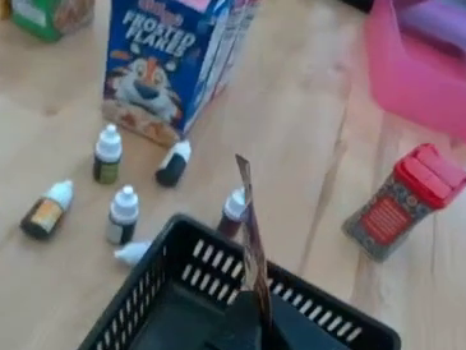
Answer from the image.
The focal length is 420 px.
The true width of the red-lidded paprika tin is 3.8 centimetres.
The z-distance from the camera to the red-lidded paprika tin is 29.4 centimetres.
Physically, the red-lidded paprika tin is about 9.3 centimetres in length.
